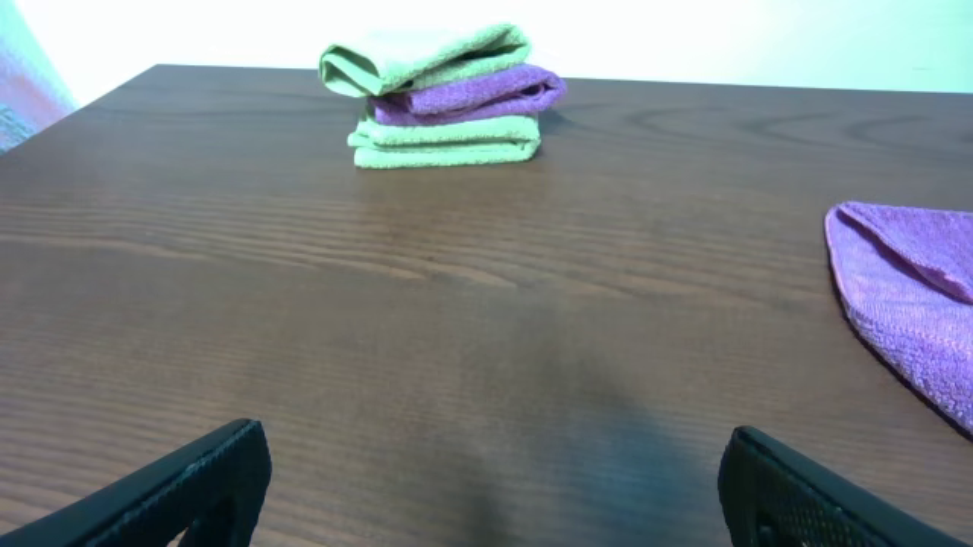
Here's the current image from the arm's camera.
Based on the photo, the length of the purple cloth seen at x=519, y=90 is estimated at 16.1cm.
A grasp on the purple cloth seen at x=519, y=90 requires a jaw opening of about 3.1cm.
